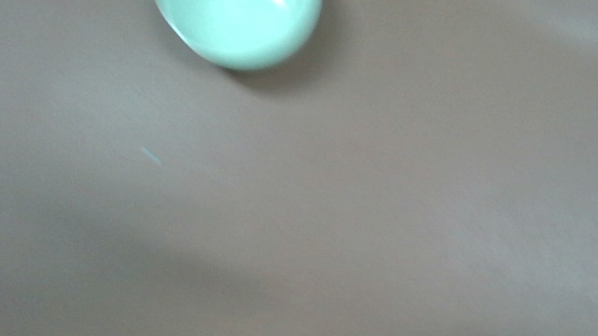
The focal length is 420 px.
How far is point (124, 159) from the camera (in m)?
0.400
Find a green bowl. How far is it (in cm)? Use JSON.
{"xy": [245, 12], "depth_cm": 39.2}
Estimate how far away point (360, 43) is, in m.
0.404
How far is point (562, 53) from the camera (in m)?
0.410
